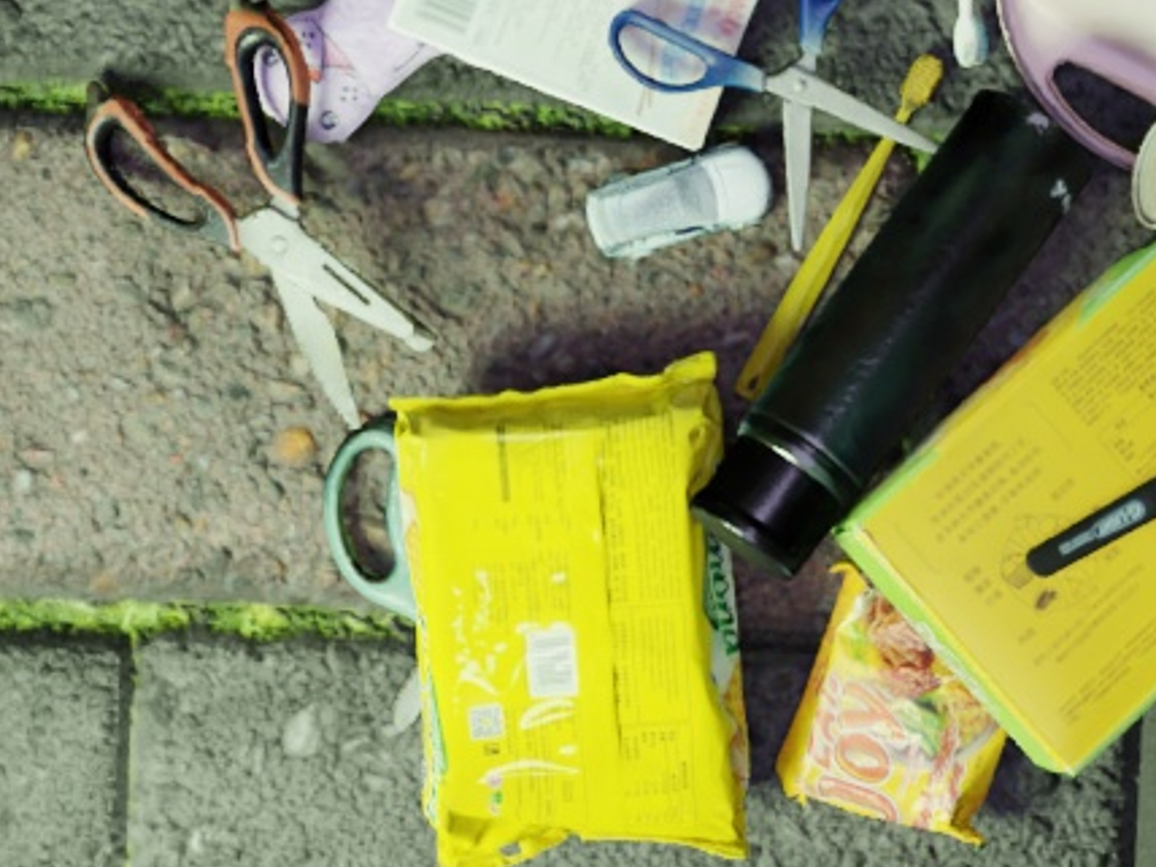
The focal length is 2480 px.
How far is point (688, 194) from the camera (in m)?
1.176
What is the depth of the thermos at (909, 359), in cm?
115.9
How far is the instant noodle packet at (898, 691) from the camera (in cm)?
120.3
